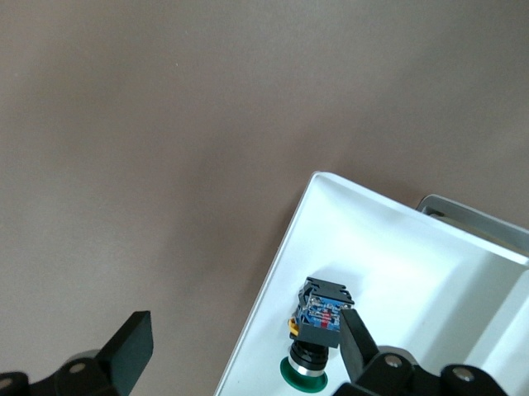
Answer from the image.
**With the wrist camera held in place, toward which side should the drawer at <396, 256> be moved to centre it horizontally in the image?**
left

**Ignoring horizontal offset, is the drawer at <396, 256> down or up from the button at <319, 334> in the frame?**
up

**OK, so which way does the button at <319, 334> need to be slid to line up with the gripper, left or right in this view?**
left

